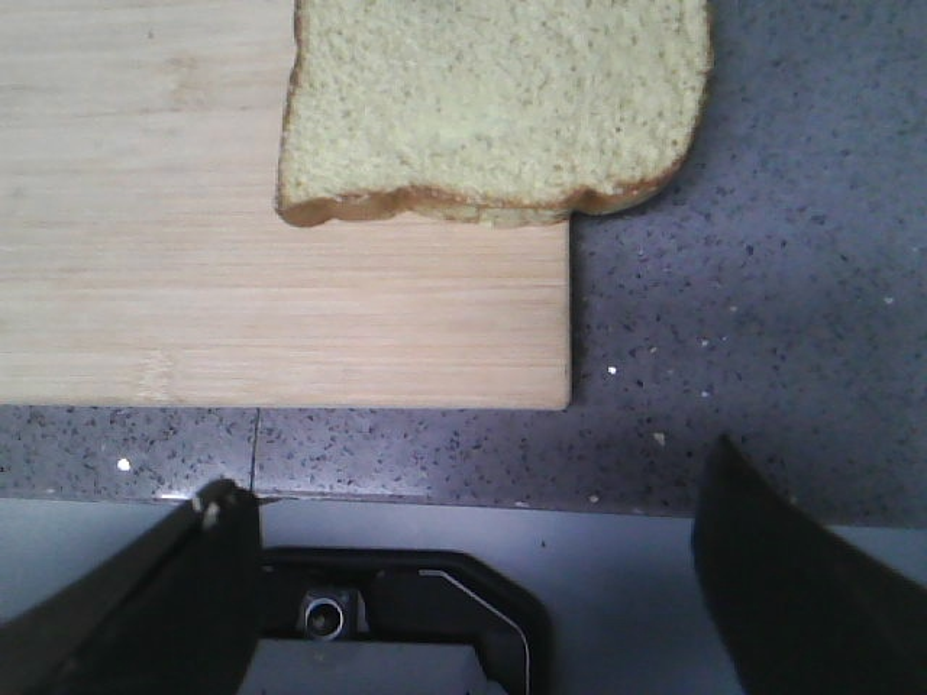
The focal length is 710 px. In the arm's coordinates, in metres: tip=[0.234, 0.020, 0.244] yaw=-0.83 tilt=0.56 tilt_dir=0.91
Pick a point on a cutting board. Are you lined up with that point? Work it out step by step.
Cutting board: pixel (160, 285)
Where the gripper would land: (516, 494)
Gap right in the image ≈ -0.124 m
Gap up in the image ≈ 0.077 m
Image right, in the arm's axes = (cos(yaw), sin(yaw)) = (cos(-0.83), sin(-0.83)) = (0.675, -0.738)
Image up, in the arm's axes = (-sin(yaw), cos(yaw)) = (0.738, 0.675)
Move = gap right × image right + gap up × image up = -0.124 × (0.675, -0.738) + 0.077 × (0.738, 0.675) = (-0.027, 0.143) m
Goal = tip + move = (0.234, 0.020) + (-0.027, 0.143) = (0.207, 0.163) m
Length of the move = √((-0.027)² + 0.143²) = 0.146 m
Lined up (within 0.02 m)? 0.146 ≥ 0.02, so no
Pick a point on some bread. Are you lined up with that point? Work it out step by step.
Bread: pixel (500, 112)
Where the gripper would land: (516, 494)
Gap right in the image ≈ 0.002 m
Gap up in the image ≈ 0.125 m
Image right, in the arm's axes = (cos(yaw), sin(yaw)) = (cos(-0.83), sin(-0.83)) = (0.675, -0.738)
Image up, in the arm's axes = (-sin(yaw), cos(yaw)) = (0.738, 0.675)
Move = gap right × image right + gap up × image up = 0.002 × (0.675, -0.738) + 0.125 × (0.738, 0.675) = (0.094, 0.083) m
Goal = tip + move = (0.234, 0.020) + (0.094, 0.083) = (0.328, 0.103) m
Length of the move = √(0.094² + 0.083²) = 0.125 m
Lined up (within 0.02 m)? 0.125 ≥ 0.02, so no
